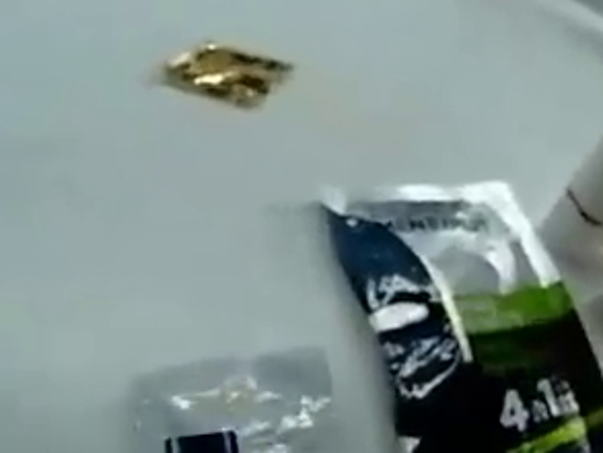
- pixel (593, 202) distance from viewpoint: 182 millimeters
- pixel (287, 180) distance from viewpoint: 204 millimeters
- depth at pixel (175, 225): 174 millimeters
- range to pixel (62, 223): 164 millimeters
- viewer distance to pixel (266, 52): 286 millimeters
